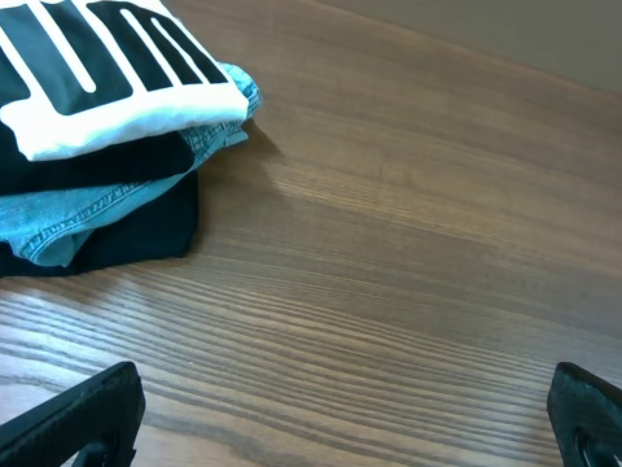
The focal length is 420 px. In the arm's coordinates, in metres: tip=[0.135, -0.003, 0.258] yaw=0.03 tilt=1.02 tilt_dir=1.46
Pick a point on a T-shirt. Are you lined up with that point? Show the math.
T-shirt: at (96, 75)
Going straight down, the gripper lands at: (264, 458)
Error right in the image ≈ -0.147 m
Error up in the image ≈ 0.213 m
Image right, in the arm's axes = (cos(yaw), sin(yaw)) = (cos(0.03), sin(0.03)) = (1.000, 0.030)
Image up, in the arm's axes = (-sin(yaw), cos(yaw)) = (-0.030, 1.000)
Move = error right × image right + error up × image up = -0.147 × (1.000, 0.030) + 0.213 × (-0.030, 1.000) = (-0.153, 0.209) m
Goal = tip + move = (0.135, -0.003) + (-0.153, 0.209) = (-0.018, 0.206) m
Length of the move = √((-0.153)² + 0.209²) = 0.259 m
Lined up (within 0.02 m)? 0.259 ≥ 0.02, so no
